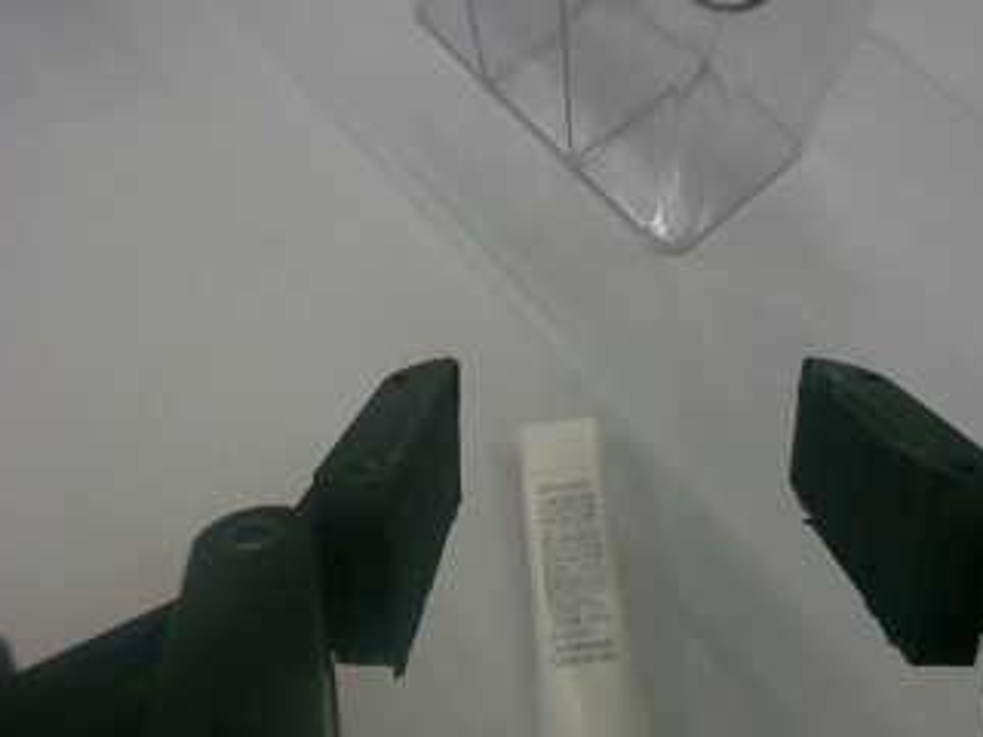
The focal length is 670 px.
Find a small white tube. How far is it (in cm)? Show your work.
Pixel: (588, 680)
Edges: (532, 583), (618, 578)
Size in pixels = √((618 - 532)² + (583 - 578)²) = 86 px
Actual size ≈ 2.0 cm
Depth = focal length × actual size / size in pixels = 670 × 2.0 / 86 = 15.6 cm
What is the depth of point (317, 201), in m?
0.203
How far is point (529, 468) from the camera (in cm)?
16.1
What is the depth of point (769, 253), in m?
0.191
